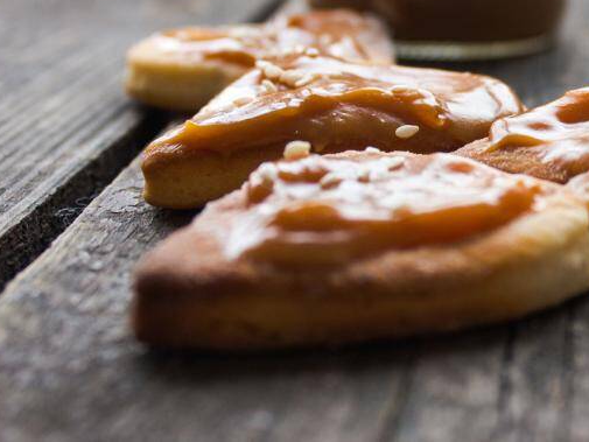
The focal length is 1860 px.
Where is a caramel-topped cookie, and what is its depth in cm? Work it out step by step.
Pixel: (364, 253)
Opposite edges: (137, 285), (588, 225)
Apparent size = √((588 - 137)² + (285 - 225)²) = 455 px
Real size ≈ 7.1 cm
Distance = focal length · real size / apparent size = 1860 · 7.1 / 455 = 29.0 cm
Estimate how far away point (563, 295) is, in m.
0.30
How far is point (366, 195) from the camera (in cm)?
30.1
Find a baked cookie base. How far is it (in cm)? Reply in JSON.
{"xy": [363, 287], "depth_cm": 28.3}
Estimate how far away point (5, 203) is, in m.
0.35
